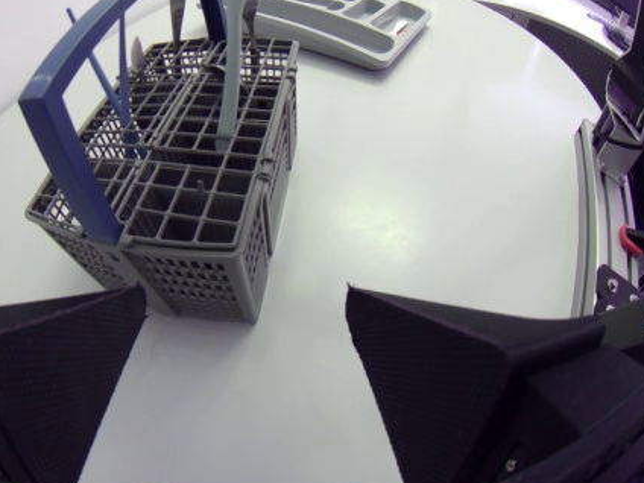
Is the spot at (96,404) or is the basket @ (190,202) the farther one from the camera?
The basket @ (190,202).
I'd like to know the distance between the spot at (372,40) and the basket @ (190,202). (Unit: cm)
44.6 centimetres.
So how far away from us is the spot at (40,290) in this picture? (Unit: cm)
24.8 centimetres.
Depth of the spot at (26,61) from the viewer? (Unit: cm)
39.4 centimetres.
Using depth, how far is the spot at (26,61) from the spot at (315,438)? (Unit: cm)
73.6 centimetres.
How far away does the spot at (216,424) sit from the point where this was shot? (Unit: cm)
21.7 centimetres.
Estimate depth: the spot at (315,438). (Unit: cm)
21.9 centimetres.
